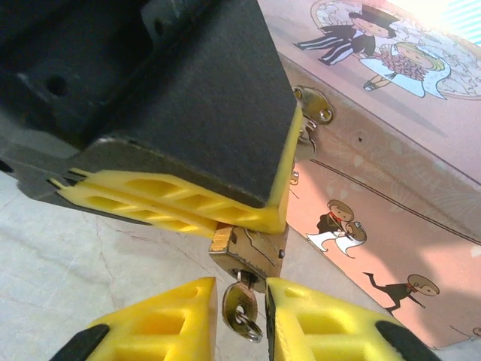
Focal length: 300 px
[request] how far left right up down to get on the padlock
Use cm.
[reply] 0.2 centimetres to the right, then 1.8 centimetres up
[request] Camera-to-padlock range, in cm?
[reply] about 8.3 centimetres
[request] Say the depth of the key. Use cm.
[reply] about 8.8 centimetres
